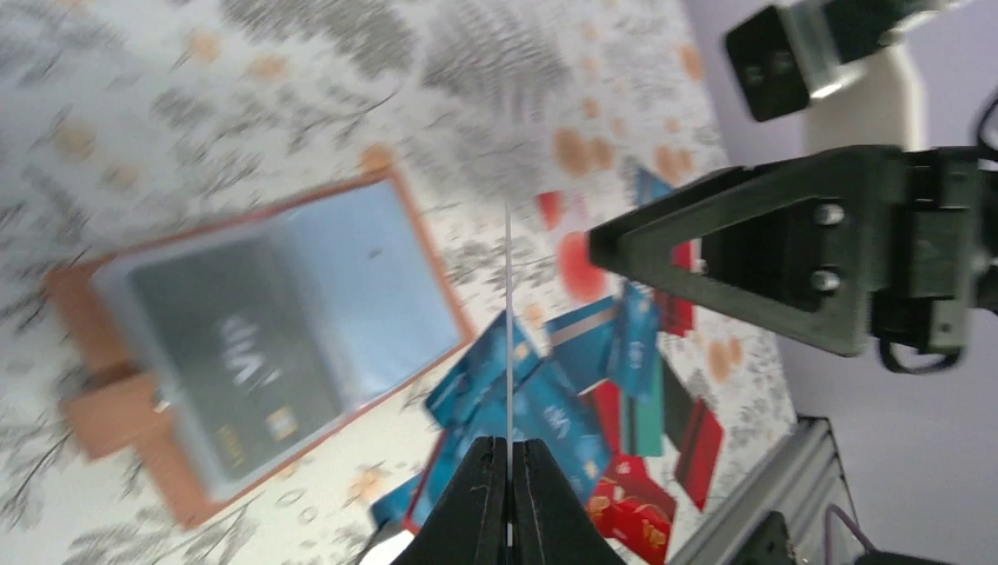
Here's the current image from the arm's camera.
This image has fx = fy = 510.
If something is placed just left of the black VIP card at (217, 293) in the picture, is it on the side of the black VIP card at (217, 293) that faces the blue VIP card at (580, 330)?

No

A vertical line starts at the photo's centre and slides sideways. To reach a side edge without ever crossing the black VIP card at (217, 293), which way should it slide, left or right?

Right

If someone said the blue VIP card at (580, 330) is farther from the camera than the black VIP card at (217, 293), would they be right or wrong?

Right

To make the blue VIP card at (580, 330) as far from the camera as the black VIP card at (217, 293), which way would the blue VIP card at (580, 330) need to move, toward the camera or away from the camera?

Toward the camera

